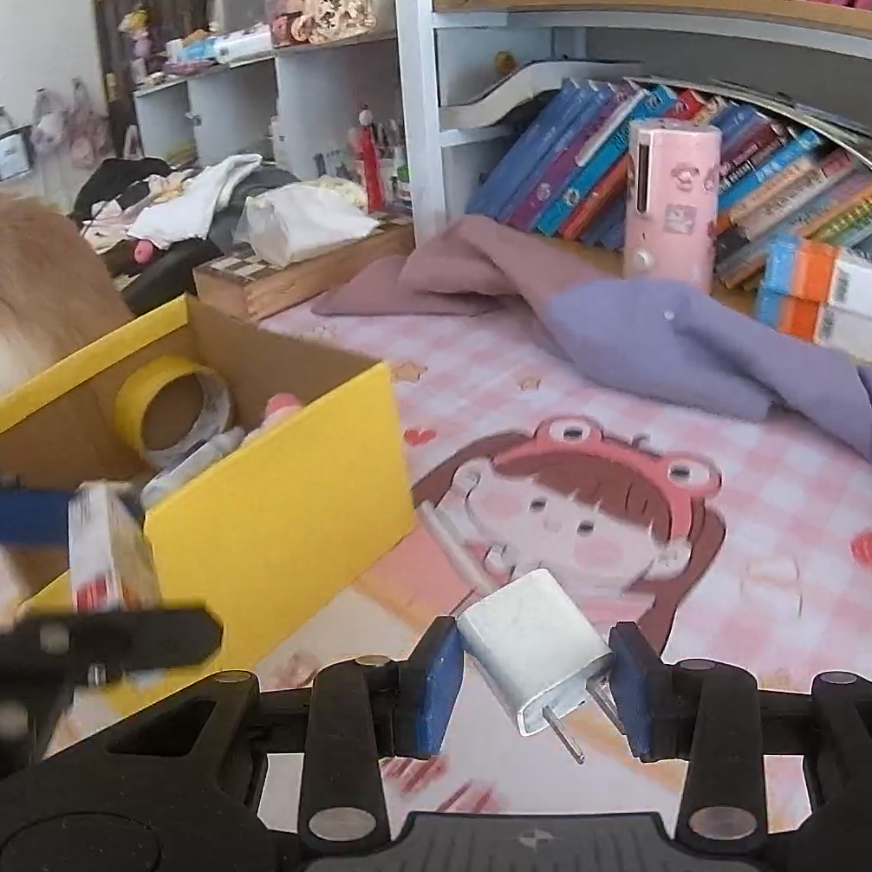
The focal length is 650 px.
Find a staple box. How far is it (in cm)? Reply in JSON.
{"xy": [112, 564], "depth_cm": 13.8}
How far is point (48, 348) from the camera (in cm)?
41.7
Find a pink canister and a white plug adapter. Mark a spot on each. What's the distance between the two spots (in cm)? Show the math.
Pink canister: pixel (671, 200), depth ≈ 51.1 cm
White plug adapter: pixel (541, 651), depth ≈ 12.9 cm
Gap across the image ≈ 30.0 cm
Depth gap = 51.1 − 12.9 = 38.2 cm
Distance = √(gap across the image² + depth gap²) = √(30.0² + 38.2²) = 48.6 cm
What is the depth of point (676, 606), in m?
0.351
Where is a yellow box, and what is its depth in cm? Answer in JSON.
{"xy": [294, 504], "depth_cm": 30.7}
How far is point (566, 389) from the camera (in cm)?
52.9
